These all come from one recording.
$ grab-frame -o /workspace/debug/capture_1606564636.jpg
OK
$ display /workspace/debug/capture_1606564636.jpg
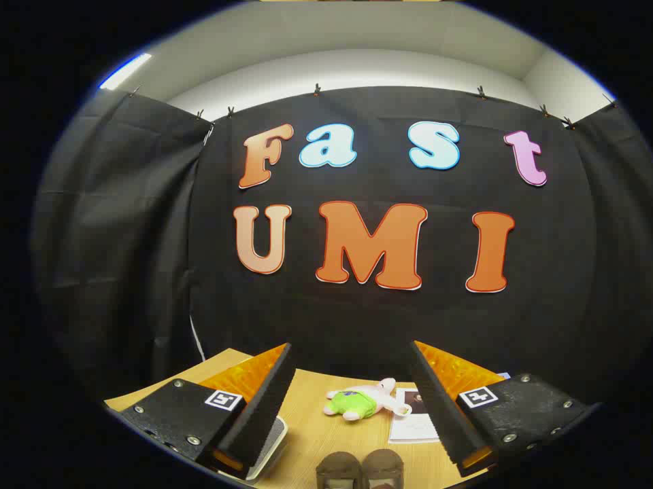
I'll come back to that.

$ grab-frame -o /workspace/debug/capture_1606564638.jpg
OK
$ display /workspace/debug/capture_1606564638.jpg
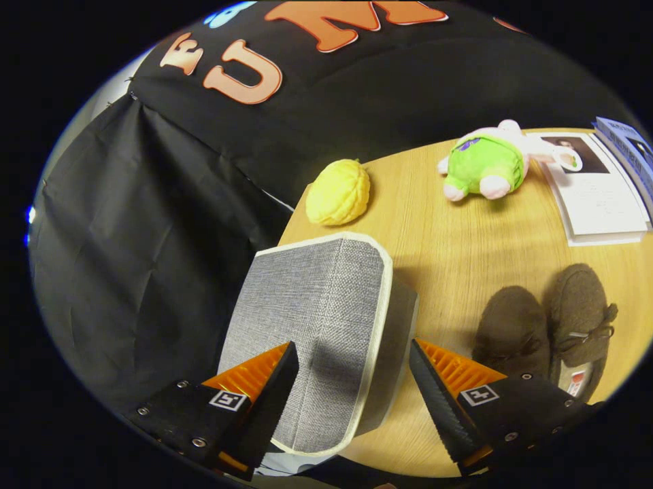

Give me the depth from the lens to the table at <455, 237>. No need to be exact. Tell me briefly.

Looks like 307 mm.

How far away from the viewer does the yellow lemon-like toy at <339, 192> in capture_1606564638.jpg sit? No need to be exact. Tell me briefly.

It's roughly 435 mm from the lens.

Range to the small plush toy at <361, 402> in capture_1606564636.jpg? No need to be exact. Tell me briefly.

Close to 378 mm.

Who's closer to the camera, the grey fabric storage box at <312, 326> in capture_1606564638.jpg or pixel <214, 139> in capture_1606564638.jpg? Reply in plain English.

The grey fabric storage box at <312, 326> in capture_1606564638.jpg, it seems.

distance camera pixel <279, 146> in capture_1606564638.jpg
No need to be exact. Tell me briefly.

The camera is 744 mm from pixel <279, 146> in capture_1606564638.jpg.

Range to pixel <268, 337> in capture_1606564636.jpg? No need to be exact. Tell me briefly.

Roughly 823 mm from the viewpoint.

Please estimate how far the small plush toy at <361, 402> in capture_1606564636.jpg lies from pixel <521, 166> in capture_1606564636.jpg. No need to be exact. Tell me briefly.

My estimate is 991 mm.

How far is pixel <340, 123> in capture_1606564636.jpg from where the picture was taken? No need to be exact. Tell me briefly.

Around 770 mm.

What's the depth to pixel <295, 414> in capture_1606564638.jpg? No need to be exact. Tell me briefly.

Looks like 121 mm.

